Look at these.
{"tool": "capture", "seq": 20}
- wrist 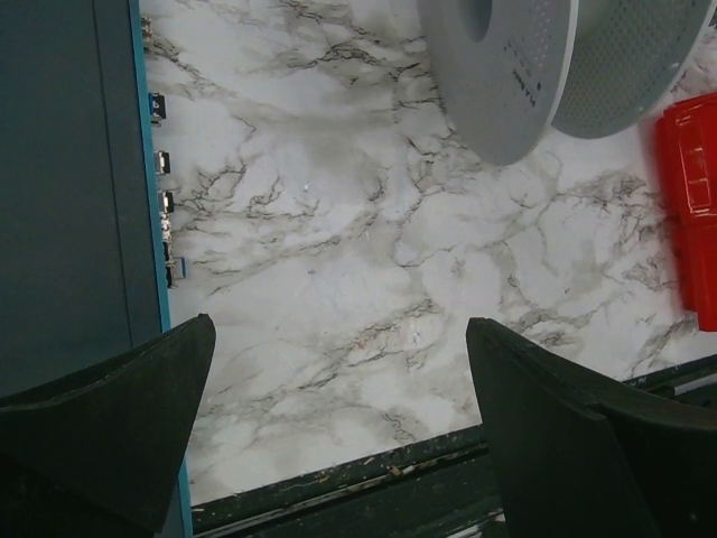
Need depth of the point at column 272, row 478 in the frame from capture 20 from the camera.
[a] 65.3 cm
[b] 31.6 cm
[b] 31.6 cm
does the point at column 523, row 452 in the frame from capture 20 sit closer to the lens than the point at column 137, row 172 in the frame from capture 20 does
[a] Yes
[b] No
[a] Yes
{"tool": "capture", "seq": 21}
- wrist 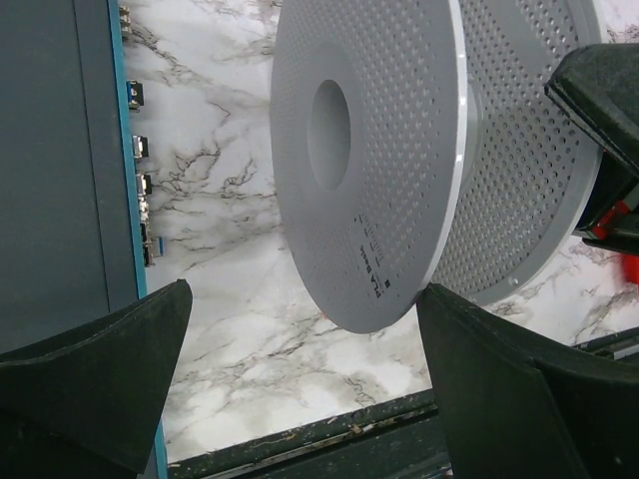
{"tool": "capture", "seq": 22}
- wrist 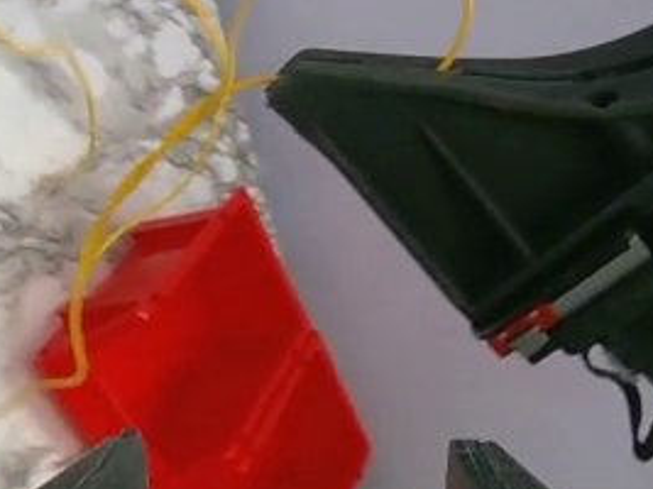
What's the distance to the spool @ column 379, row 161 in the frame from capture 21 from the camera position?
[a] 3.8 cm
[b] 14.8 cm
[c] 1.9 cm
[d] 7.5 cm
[b] 14.8 cm
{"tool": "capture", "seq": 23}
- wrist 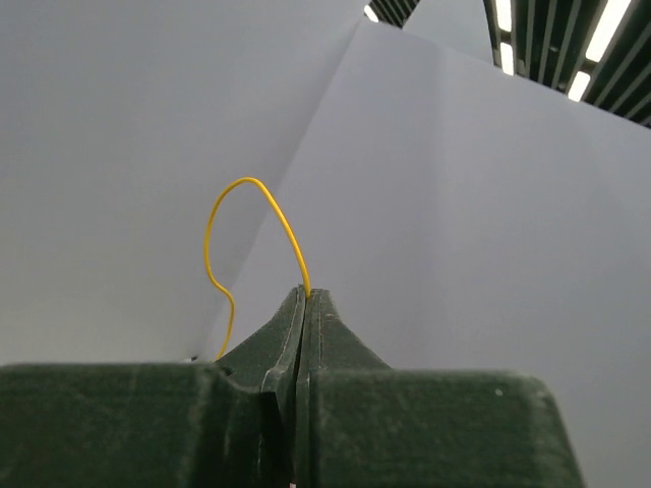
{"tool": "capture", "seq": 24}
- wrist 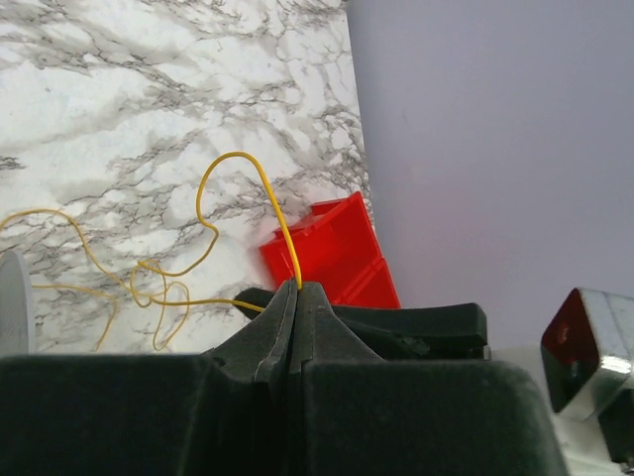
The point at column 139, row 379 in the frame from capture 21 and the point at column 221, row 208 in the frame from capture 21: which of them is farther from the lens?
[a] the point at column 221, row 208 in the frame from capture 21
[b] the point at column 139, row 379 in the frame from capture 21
[a] the point at column 221, row 208 in the frame from capture 21
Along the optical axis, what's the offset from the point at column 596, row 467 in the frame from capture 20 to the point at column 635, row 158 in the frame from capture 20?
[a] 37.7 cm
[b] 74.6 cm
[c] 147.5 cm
[a] 37.7 cm
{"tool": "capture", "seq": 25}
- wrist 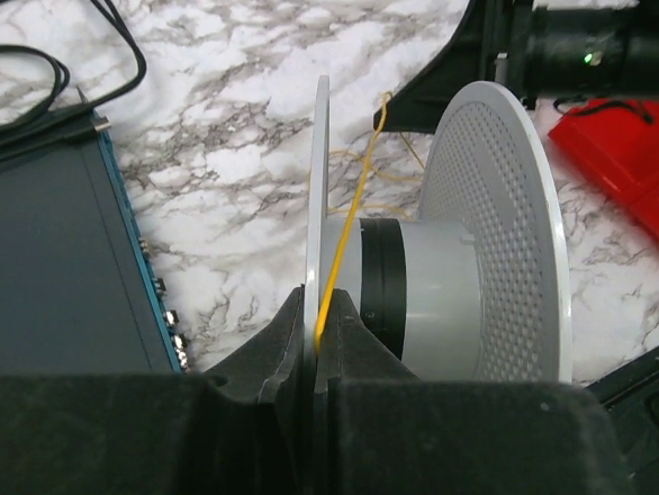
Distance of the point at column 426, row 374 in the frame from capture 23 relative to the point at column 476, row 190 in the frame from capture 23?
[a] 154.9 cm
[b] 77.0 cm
[b] 77.0 cm
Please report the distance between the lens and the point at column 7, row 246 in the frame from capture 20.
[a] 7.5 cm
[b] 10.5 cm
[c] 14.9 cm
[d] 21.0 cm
[d] 21.0 cm
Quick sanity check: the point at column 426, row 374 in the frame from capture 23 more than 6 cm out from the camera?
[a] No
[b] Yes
[a] No
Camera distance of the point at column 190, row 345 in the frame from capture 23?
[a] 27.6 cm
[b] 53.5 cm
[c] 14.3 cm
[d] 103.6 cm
[d] 103.6 cm
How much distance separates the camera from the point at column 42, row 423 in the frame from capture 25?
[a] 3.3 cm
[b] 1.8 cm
[a] 3.3 cm
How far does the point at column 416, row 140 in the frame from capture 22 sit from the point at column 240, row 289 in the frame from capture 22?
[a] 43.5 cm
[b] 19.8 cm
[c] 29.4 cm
[a] 43.5 cm
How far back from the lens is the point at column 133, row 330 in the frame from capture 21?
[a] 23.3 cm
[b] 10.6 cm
[b] 10.6 cm
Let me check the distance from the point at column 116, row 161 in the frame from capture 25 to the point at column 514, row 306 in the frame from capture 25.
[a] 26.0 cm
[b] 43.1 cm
[b] 43.1 cm
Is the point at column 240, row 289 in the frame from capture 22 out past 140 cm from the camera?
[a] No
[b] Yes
[a] No
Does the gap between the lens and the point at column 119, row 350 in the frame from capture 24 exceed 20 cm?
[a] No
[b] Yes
[b] Yes
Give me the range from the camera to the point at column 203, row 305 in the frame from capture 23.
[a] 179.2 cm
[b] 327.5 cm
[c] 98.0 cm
[c] 98.0 cm
